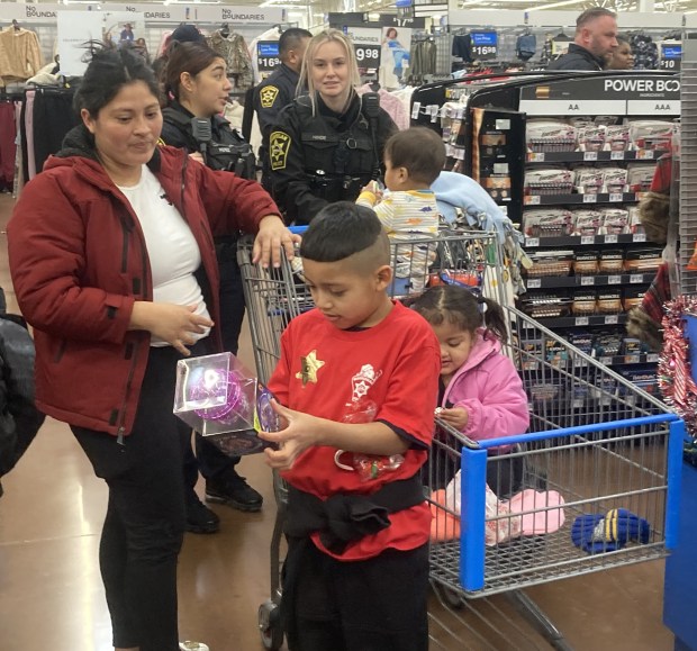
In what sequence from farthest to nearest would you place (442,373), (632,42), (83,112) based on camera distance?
(632,42)
(442,373)
(83,112)

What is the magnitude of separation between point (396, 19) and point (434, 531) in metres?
9.14

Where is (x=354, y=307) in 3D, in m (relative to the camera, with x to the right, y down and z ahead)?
(0.01, -0.03, 1.75)

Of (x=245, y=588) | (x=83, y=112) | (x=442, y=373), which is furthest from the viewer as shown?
(x=245, y=588)

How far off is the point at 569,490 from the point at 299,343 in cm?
100

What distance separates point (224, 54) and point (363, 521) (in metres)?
8.17

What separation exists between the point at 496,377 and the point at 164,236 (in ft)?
3.15

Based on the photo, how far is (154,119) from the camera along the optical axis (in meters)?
2.13

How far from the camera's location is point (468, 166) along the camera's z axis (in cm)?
451

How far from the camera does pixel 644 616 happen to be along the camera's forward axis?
2.99 metres

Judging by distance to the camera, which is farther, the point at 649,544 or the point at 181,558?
the point at 181,558

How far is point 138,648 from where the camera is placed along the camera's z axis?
2404 mm

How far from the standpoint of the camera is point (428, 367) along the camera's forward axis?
1794mm

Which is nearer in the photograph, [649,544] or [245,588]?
[649,544]

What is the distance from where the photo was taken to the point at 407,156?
2.77 m

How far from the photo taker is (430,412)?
1808 millimetres

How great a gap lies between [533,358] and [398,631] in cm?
118

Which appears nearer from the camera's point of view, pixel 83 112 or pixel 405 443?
pixel 405 443

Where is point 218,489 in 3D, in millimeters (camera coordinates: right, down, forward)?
(-553, 698, 3869)

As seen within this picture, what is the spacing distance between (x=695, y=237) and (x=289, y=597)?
1.47 meters

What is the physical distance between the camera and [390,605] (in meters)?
1.82

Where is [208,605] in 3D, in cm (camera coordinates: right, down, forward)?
(-48, 95, 309)

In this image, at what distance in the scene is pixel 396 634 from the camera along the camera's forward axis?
5.99ft
